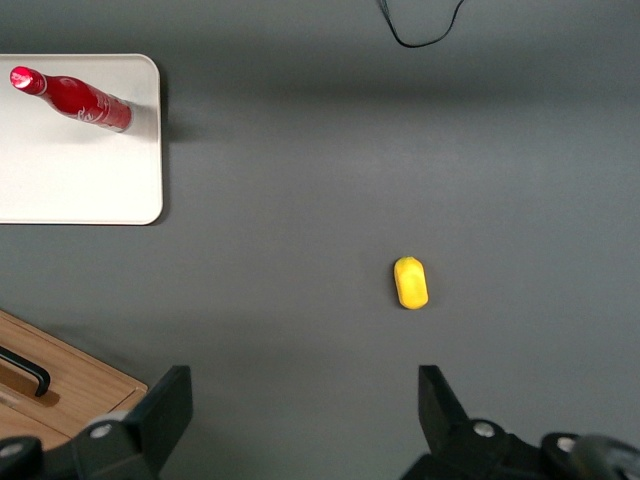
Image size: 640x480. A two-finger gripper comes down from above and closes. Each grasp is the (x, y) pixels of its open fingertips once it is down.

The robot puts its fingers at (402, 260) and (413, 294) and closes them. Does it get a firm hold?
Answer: No

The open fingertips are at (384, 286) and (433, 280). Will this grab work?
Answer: Yes

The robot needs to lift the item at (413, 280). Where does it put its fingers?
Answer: [[389, 286], [428, 277]]

